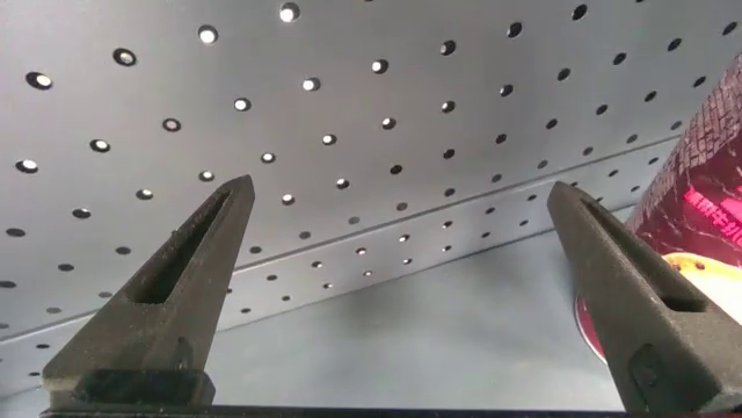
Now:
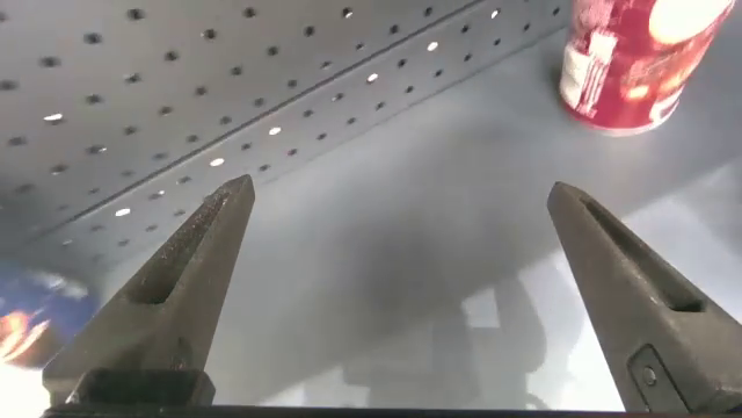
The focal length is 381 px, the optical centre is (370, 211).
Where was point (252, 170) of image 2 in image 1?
[229, 312]
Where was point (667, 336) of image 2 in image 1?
on the gripper
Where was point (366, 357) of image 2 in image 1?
out of view
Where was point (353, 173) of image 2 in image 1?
[358, 343]
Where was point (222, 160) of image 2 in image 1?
hidden
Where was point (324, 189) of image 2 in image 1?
[317, 357]
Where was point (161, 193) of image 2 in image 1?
hidden
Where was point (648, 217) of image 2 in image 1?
out of view
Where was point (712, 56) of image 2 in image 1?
out of view
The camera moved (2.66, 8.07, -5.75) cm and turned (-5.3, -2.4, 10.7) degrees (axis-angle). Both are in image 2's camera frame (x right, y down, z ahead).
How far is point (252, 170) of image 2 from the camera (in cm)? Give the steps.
Match in image 1: (229, 312)
Lens distortion: small
Corrected for the turn = (229, 312) rotated by (5.3, 2.4, -10.7) degrees = (267, 296)
Parallax in y = 296 − 170 = 126 px
Pixels from centre = 296 − 211 = 85 px
Depth = (focal length × move down − pixels from centre × move ahead) ÷ parallax = (381 × 8.07 − 85 × (-5.75)) ÷ 126 = (3074.67 − (-488.75)) ÷ 126 = 3563.42 ÷ 126 = 28.3 cm
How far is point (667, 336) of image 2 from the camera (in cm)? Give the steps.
Match in image 1: it moves with the camera, so can't triangulate
Depth by eye ≈ 7.3 cm
